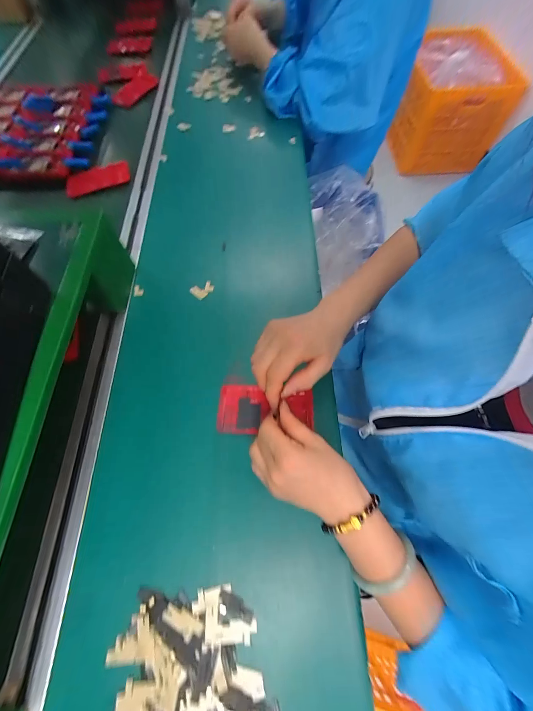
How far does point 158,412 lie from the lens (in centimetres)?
77.4

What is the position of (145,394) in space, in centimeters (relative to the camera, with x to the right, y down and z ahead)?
(-32.5, 10.6, 75.8)

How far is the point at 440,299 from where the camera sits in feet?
0.813

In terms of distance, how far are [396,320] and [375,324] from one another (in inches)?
1.17

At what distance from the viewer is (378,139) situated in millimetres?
774

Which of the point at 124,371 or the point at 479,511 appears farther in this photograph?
the point at 124,371

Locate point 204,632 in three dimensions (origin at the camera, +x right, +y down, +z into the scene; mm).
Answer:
(-61, 272, 277)

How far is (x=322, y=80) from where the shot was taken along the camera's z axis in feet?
1.886

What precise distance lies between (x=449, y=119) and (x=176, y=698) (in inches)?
78.49

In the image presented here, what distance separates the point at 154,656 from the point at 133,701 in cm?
3.3

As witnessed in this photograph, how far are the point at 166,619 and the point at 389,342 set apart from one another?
1.174 feet

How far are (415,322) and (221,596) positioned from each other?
0.339m

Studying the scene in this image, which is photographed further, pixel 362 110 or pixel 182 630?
pixel 362 110

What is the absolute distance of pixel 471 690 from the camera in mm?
212

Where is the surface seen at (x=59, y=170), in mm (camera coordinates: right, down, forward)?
(-405, -363, 552)

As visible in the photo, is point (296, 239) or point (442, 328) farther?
point (296, 239)

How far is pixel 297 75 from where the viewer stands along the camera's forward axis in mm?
590

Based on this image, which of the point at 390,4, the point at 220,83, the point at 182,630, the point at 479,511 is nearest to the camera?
the point at 479,511

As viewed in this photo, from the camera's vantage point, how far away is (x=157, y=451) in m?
0.768

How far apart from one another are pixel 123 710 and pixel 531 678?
328 millimetres

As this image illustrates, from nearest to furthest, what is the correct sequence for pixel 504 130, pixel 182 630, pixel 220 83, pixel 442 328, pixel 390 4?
pixel 442 328, pixel 182 630, pixel 390 4, pixel 220 83, pixel 504 130

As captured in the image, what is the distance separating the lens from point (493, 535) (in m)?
0.191

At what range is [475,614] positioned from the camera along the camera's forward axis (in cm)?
21.5
